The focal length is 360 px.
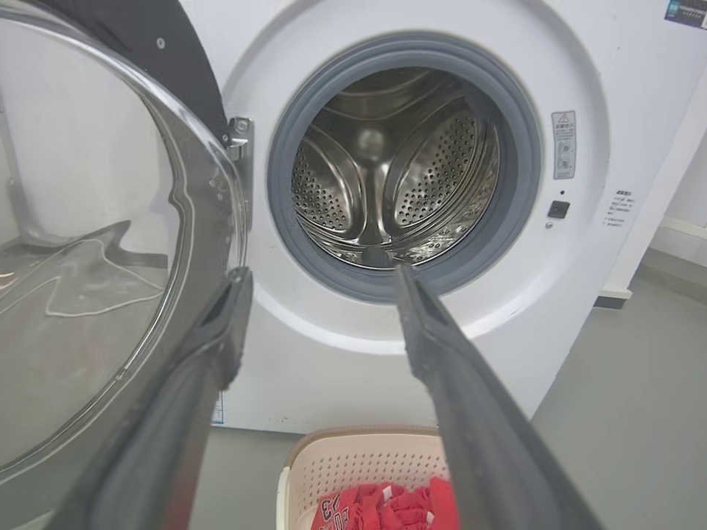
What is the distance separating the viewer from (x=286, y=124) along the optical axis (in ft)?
1.379

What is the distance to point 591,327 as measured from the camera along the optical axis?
1.154 m

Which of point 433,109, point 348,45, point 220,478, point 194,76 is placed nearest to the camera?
point 194,76

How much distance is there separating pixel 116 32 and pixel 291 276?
34.5 centimetres

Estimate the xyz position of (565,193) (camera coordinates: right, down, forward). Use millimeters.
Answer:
(270, -91, 475)

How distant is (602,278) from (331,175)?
0.549 m

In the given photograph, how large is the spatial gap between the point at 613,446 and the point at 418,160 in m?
0.729

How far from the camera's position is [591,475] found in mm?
707

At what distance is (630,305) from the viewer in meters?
1.313

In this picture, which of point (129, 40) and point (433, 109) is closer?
point (129, 40)

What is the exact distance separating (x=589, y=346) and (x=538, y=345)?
0.651 meters

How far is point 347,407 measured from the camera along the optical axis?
618mm

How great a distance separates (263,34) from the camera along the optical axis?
0.365 meters

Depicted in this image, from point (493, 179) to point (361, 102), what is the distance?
0.357 metres

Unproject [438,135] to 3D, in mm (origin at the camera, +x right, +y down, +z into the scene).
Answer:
(184, -286, 802)

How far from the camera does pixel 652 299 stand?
1.381 metres

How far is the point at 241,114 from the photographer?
0.413 meters

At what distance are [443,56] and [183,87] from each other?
10.54 inches

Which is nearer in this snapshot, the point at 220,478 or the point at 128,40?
the point at 128,40

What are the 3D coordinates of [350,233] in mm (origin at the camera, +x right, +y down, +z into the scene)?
(-9, -77, 896)

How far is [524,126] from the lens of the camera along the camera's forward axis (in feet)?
1.416

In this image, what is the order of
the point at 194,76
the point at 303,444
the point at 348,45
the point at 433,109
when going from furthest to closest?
the point at 433,109 → the point at 303,444 → the point at 348,45 → the point at 194,76

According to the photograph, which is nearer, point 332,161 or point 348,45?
point 348,45
